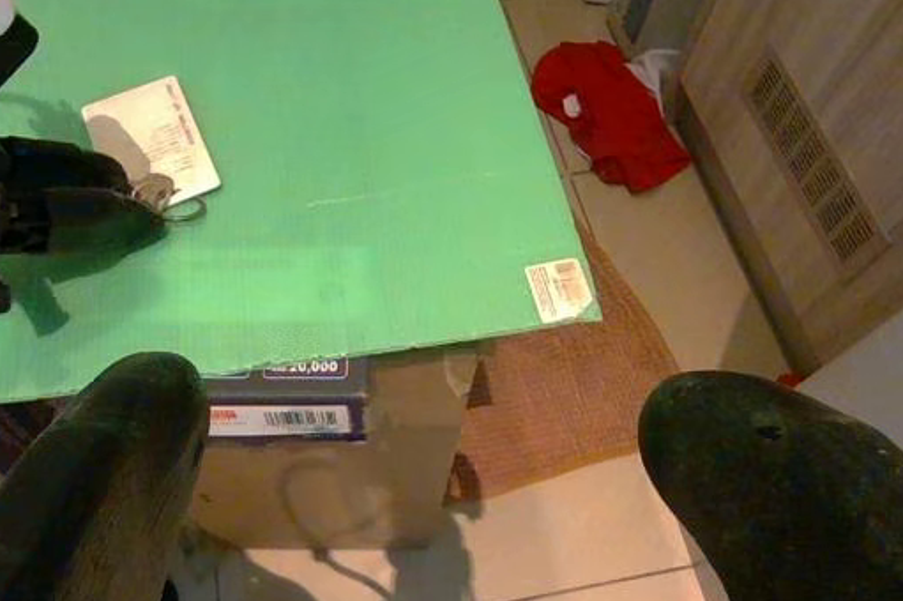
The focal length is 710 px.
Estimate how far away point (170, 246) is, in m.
0.318
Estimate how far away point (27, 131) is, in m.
0.348
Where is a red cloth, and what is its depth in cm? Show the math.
Pixel: (610, 106)
Opposite edges: (555, 47), (658, 184)
Size in pixels = √((658 - 555)² + (184 - 47)²) = 171 px
Real size ≈ 25.4 cm
Depth = focal length · real size / size in pixels = 710 · 25.4 / 171 = 105.5 cm
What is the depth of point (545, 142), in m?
0.342
